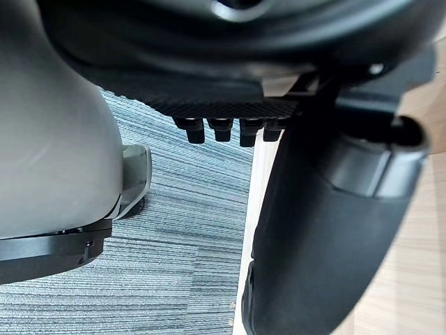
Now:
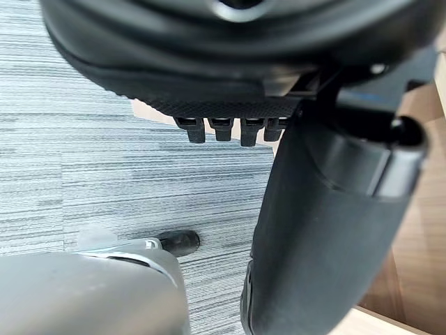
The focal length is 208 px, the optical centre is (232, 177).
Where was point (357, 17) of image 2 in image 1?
on the gripper
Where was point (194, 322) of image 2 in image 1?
[75, 325]
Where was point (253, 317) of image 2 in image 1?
on the gripper
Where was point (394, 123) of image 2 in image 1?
on the gripper
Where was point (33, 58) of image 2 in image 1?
out of view
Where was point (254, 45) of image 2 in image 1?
on the gripper
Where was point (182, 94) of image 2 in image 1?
on the gripper
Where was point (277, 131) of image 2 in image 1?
on the gripper
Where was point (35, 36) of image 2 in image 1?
out of view
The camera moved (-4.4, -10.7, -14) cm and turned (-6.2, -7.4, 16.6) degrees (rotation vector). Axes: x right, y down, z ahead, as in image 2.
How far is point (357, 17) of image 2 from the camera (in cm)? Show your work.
Same point in image 1: it moves with the camera, so can't triangulate
Depth by eye ≈ 3.8 cm
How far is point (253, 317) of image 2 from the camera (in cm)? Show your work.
Same point in image 1: it moves with the camera, so can't triangulate
Depth by eye ≈ 7.0 cm
